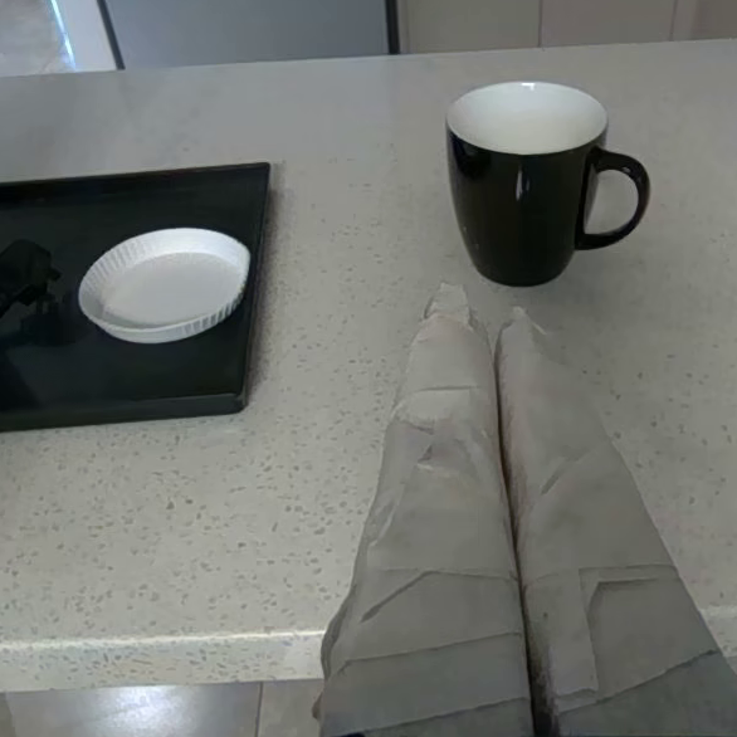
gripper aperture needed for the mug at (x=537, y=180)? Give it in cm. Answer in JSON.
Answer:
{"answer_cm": 9.3}
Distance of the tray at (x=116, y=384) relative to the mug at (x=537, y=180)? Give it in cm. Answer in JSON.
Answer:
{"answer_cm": 24.7}
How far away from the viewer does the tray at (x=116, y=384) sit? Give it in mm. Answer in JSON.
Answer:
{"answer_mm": 434}
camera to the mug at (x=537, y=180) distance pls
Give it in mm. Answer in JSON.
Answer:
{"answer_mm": 425}
